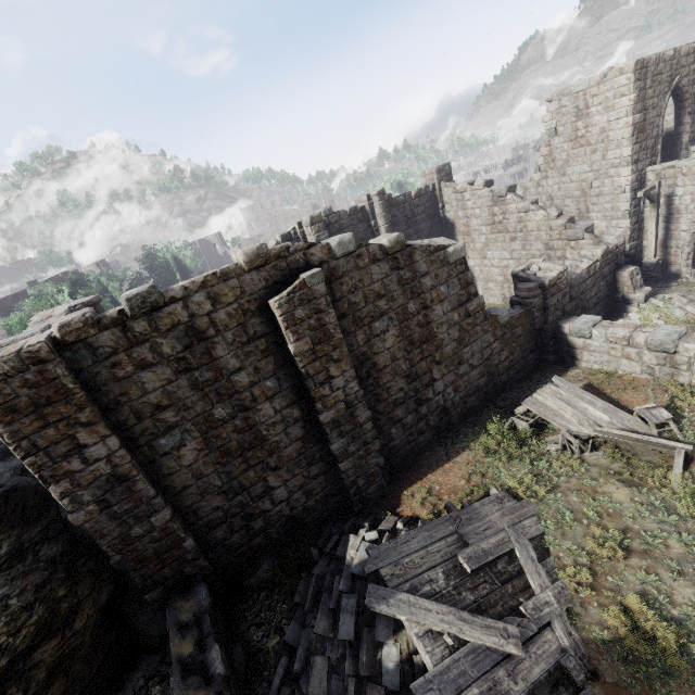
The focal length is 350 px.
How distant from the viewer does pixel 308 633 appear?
7.15 metres

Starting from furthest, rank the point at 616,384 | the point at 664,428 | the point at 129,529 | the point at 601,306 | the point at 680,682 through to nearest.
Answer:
the point at 601,306, the point at 616,384, the point at 664,428, the point at 129,529, the point at 680,682

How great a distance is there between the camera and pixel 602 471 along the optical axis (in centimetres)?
845

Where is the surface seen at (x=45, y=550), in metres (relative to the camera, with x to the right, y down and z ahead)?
(-6.09, 4.08, 6.99)

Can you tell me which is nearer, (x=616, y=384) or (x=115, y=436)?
(x=115, y=436)

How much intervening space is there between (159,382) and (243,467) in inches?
113

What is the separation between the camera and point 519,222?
688 inches

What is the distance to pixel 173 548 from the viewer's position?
7.57 metres

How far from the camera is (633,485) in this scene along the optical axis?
801cm

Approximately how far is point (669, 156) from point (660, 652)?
23.2m

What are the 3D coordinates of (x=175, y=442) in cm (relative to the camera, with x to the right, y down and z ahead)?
(-366, 202, 738)

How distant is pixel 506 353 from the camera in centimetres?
1248

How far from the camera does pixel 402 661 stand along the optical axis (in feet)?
20.1

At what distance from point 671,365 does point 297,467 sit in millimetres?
11333

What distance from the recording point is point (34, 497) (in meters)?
7.11

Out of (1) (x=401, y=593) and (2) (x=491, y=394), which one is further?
(2) (x=491, y=394)

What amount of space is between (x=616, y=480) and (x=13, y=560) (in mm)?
12896

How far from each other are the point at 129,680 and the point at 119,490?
4697 millimetres

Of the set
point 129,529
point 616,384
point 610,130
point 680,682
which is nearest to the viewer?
point 680,682

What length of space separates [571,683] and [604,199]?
20675mm

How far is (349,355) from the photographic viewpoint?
8625 mm

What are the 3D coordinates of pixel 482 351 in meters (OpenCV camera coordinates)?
(4.59, 0.13, 11.79)

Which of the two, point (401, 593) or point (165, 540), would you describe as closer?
point (401, 593)
